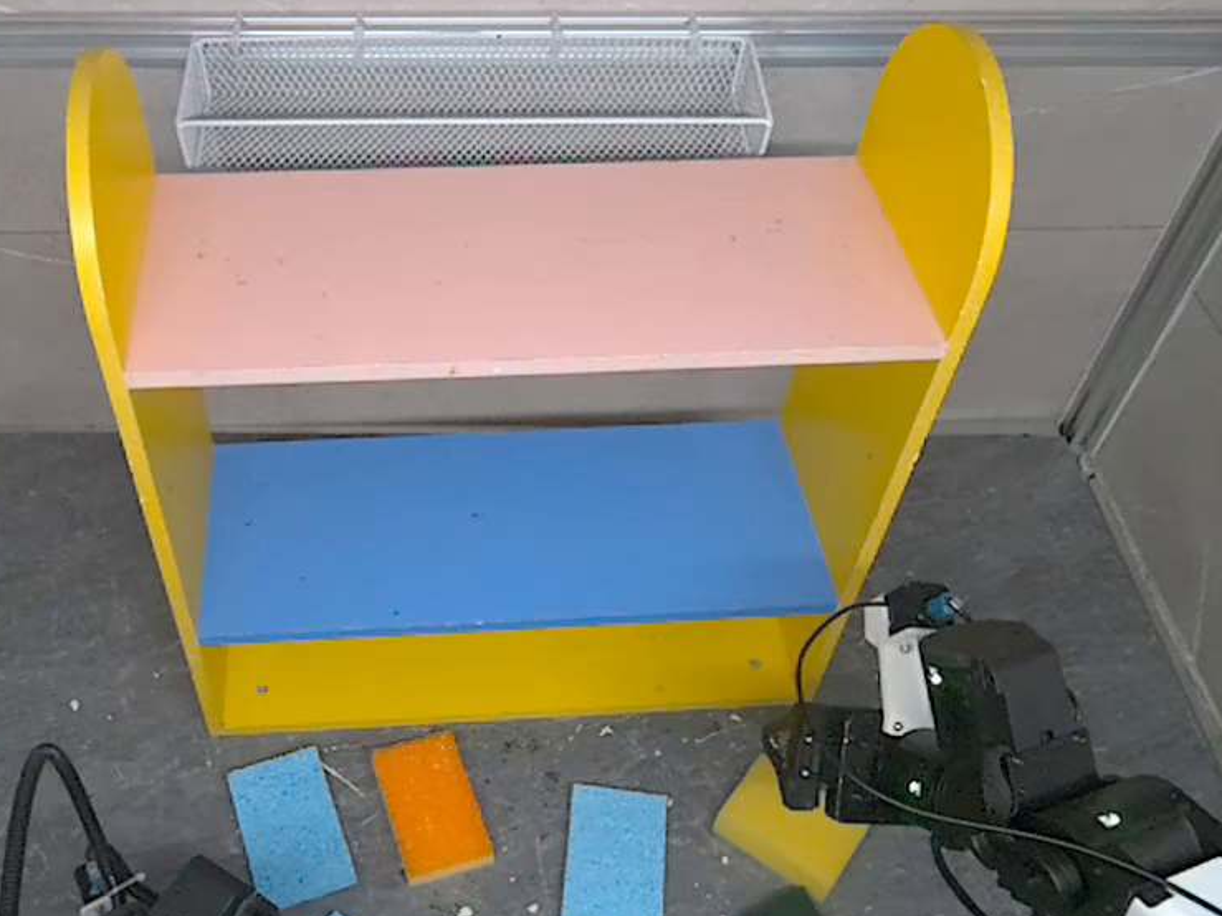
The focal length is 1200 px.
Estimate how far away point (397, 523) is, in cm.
96.3
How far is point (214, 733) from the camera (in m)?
0.995
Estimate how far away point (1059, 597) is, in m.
1.108
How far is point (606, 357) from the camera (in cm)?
71.0
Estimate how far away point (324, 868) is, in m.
0.920
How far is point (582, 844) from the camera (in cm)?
93.3
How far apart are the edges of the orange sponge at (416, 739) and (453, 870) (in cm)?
10.9
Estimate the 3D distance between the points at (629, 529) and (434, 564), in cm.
15.7
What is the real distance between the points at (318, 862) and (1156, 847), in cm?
57.6
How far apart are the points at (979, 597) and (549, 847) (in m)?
0.476
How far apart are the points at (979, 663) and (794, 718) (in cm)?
15.0
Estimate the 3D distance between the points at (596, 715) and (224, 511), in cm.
35.5
